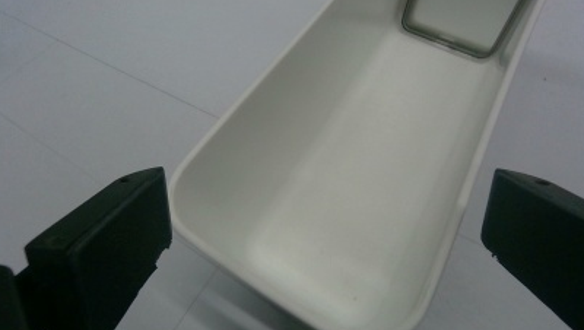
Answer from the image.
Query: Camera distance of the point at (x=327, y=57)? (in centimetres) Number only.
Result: 19.6
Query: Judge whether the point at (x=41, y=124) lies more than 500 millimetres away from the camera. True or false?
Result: False.
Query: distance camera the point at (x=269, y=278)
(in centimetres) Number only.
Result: 19.2
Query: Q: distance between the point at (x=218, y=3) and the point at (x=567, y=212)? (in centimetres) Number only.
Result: 35.3
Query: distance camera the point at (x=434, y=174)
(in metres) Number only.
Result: 0.212
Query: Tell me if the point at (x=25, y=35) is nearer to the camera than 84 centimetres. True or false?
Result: True.
